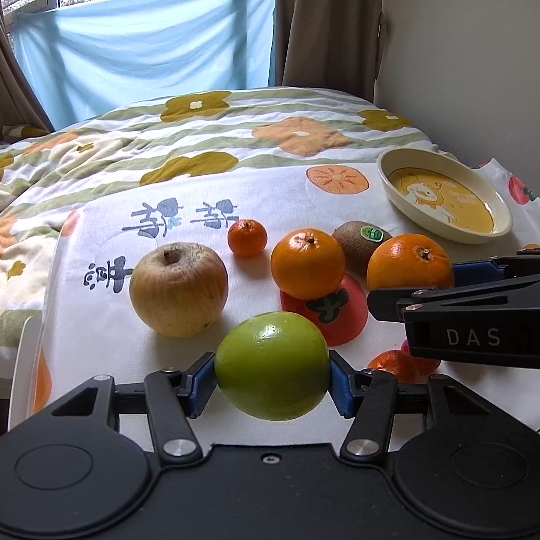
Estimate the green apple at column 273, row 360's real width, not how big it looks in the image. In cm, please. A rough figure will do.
It's about 5 cm across.
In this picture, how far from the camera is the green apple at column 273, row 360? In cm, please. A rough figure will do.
12 cm or so.
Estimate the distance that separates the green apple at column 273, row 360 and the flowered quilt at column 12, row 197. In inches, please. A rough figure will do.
That's roughly 41 in.
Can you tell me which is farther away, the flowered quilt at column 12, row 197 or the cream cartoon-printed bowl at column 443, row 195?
The flowered quilt, it's more distant.
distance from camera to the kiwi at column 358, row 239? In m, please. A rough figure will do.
Approximately 0.26 m.
